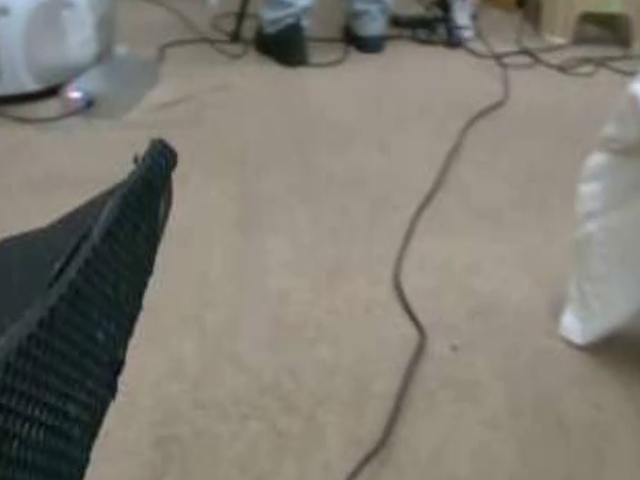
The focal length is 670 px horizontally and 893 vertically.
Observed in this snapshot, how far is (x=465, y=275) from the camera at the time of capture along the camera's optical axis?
1069mm

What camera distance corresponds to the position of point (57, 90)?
1.682m

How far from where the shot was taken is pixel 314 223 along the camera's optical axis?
1.204m

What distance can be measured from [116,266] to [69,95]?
1.566m

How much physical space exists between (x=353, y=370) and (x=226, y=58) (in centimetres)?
118.5

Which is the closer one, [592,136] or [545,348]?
[545,348]

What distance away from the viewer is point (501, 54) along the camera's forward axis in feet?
6.648

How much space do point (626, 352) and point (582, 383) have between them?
0.311ft

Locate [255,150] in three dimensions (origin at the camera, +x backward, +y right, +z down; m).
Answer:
(-1.447, -0.130, -0.141)

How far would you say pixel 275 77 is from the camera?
181.5 cm

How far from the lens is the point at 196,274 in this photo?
109.0 cm

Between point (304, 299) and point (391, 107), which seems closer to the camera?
point (304, 299)

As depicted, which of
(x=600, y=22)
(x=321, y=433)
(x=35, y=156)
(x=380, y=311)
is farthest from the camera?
(x=600, y=22)

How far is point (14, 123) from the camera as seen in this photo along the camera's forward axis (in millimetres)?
1545

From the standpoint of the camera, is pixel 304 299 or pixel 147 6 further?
pixel 147 6

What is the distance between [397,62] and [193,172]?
2.604 feet

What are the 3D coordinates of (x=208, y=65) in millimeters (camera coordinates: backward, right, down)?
(-1882, -295, -357)

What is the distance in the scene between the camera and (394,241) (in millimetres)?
1159

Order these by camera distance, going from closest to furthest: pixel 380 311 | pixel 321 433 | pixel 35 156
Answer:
pixel 321 433 → pixel 380 311 → pixel 35 156

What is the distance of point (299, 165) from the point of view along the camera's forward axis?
1388mm

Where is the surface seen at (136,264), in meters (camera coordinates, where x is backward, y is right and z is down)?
(-0.117, -0.029, 0.003)

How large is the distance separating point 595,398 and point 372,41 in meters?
1.338

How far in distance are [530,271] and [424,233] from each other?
0.195m
